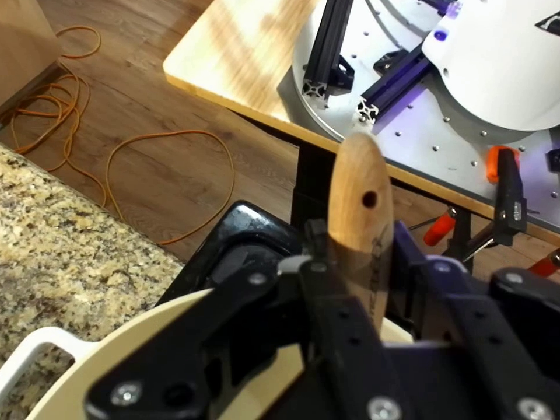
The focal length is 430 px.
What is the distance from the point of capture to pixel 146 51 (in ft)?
5.411

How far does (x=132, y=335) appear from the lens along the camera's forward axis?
8.60 inches

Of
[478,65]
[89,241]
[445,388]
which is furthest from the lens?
[89,241]

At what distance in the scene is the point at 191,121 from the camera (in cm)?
151.0

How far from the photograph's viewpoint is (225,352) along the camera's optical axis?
0.319ft

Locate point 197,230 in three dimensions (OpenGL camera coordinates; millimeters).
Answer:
(-258, -65, -1337)

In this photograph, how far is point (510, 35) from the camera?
35.5cm

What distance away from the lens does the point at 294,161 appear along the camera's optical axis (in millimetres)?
1446

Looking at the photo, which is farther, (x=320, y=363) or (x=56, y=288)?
(x=56, y=288)

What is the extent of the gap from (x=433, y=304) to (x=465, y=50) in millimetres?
366

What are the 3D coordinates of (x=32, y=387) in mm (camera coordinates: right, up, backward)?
(-210, -151, -363)

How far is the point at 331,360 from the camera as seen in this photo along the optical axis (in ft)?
0.280

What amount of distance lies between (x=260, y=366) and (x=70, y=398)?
0.467 ft

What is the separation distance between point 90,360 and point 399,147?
0.335m

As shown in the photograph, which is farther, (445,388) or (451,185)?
(451,185)

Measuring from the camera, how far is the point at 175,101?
1.544m

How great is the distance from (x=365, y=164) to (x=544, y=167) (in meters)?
0.359
